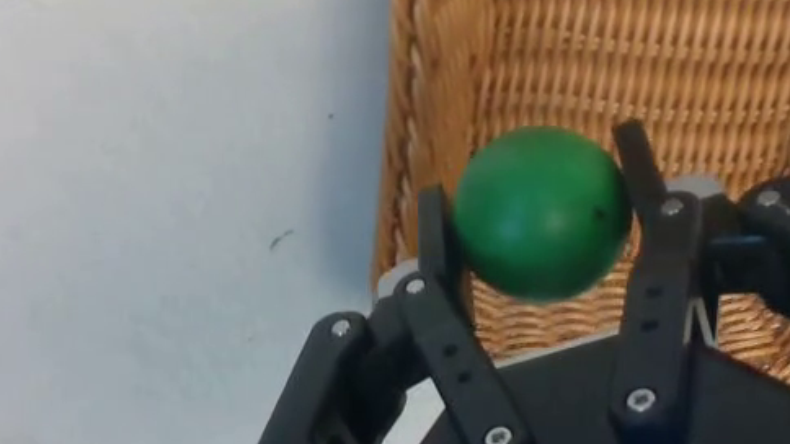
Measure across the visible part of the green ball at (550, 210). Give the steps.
True size ≈ 3.4 cm
Endpoints: (461, 240), (622, 187)
Size in pixels = sqrt((622 - 461)^2 + (240 - 187)^2) = 169 px
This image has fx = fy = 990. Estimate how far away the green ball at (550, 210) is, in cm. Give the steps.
Distance from the camera = focal length * true size / size in pixels = 990 * 3.4 / 169 = 19.9 cm
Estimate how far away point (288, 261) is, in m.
0.463
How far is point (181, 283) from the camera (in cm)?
47.5
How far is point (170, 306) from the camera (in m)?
0.487
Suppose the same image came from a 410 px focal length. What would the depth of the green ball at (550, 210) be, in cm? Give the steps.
Distance from the camera = focal length * true size / size in pixels = 410 * 3.4 / 169 = 8.2 cm
